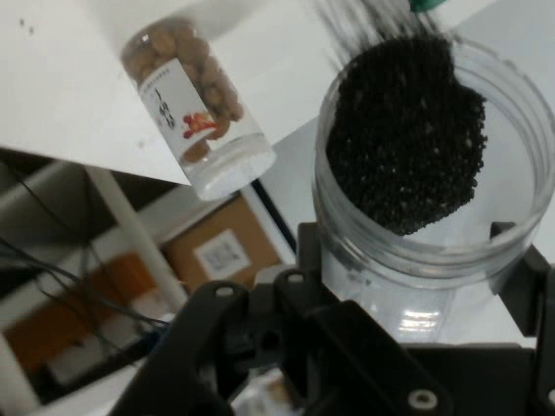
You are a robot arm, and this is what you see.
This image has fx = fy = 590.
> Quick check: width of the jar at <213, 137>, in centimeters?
roughly 6.2 centimeters
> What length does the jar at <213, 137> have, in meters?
Looks like 0.131 meters.
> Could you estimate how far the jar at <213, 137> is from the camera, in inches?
Somewhere near 15.9 inches.
